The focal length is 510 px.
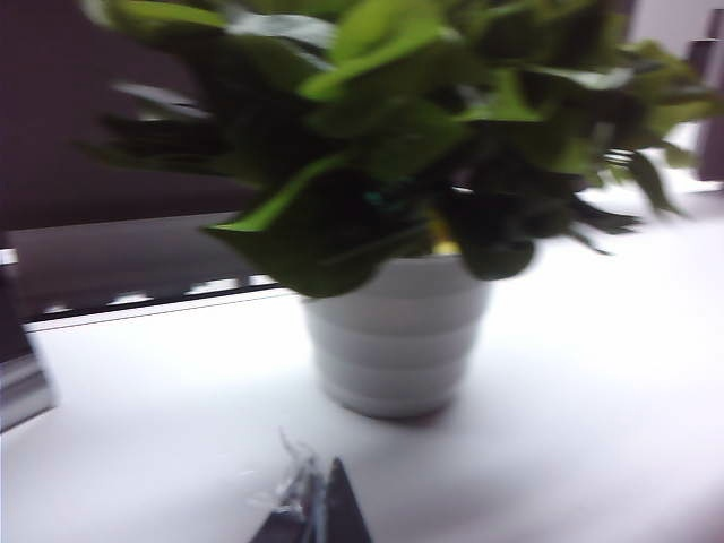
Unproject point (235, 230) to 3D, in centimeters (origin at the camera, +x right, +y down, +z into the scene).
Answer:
(-5.1, -1.6, 19.4)

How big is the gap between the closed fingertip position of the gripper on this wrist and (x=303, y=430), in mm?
265

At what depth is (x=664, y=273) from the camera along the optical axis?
0.59m

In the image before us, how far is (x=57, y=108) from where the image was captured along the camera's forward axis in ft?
1.66

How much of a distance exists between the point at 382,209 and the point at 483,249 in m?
0.05

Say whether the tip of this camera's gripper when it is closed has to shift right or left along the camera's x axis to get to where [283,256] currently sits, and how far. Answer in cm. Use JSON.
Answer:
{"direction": "left", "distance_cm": 2.7}

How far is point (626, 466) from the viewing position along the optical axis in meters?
0.33

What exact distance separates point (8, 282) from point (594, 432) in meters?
0.40

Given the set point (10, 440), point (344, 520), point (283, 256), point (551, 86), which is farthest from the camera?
point (10, 440)

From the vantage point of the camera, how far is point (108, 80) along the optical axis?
0.51 metres

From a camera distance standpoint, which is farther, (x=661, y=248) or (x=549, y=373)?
(x=661, y=248)

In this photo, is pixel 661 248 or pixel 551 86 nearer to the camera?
pixel 551 86

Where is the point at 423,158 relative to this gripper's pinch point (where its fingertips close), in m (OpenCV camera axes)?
(0.026, -0.075, 0.070)

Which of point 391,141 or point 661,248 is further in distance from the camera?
point 661,248

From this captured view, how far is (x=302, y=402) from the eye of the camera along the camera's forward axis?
37.5 cm

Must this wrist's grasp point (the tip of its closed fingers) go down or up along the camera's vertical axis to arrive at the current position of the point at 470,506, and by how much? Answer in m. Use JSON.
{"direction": "down", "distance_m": 0.096}

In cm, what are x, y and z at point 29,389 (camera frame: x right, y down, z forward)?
(-23.3, 8.0, 35.2)

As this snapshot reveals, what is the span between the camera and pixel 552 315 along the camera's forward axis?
500 millimetres

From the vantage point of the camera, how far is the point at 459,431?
35.0cm

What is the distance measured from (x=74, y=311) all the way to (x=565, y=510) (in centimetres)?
44.5

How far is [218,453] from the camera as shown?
0.33 metres

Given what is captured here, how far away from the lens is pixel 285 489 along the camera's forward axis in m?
0.30

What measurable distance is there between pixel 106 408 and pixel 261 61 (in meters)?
0.28

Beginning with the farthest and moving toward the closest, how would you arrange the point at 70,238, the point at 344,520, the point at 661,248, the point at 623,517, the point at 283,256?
the point at 661,248, the point at 70,238, the point at 623,517, the point at 283,256, the point at 344,520

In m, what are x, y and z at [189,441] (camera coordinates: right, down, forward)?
(-0.119, 0.111, 0.337)

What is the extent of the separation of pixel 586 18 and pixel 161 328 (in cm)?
40.5

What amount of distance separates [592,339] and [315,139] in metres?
0.35
